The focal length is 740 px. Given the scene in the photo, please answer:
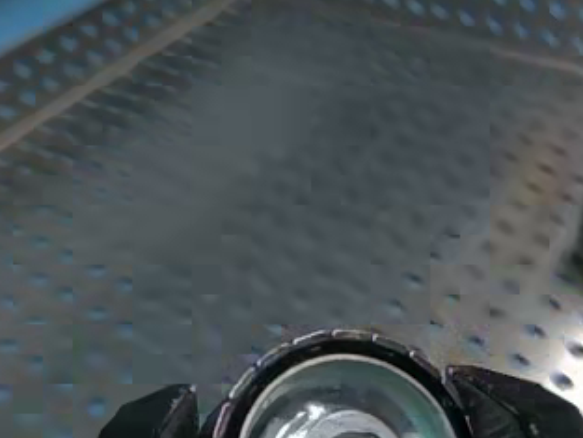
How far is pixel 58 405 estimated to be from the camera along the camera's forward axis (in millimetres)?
230

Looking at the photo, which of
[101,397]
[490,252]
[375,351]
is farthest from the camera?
[490,252]

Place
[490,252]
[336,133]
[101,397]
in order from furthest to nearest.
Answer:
[336,133]
[490,252]
[101,397]

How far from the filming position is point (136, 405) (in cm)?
9.1

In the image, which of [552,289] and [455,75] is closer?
[552,289]

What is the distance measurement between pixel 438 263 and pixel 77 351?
5.21 inches

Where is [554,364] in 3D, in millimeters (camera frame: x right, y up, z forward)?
(85, -47, 241)

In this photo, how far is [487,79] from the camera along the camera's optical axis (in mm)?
362

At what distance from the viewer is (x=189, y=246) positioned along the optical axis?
0.281m

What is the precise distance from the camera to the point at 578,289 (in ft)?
0.866

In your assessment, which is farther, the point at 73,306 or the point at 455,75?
the point at 455,75

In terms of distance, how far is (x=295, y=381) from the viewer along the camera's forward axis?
99 millimetres

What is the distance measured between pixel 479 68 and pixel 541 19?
40mm

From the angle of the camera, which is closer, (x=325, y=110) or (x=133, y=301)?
(x=133, y=301)

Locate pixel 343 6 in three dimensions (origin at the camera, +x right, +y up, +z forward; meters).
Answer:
(0.027, 0.112, 0.409)

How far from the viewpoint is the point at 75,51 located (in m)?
0.355

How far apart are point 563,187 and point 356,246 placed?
91mm

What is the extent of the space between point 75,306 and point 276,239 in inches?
3.09

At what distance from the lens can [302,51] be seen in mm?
380

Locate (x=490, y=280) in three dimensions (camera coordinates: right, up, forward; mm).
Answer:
(71, -22, 267)

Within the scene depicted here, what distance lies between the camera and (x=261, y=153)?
1.054 ft

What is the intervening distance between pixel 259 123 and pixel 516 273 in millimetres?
131
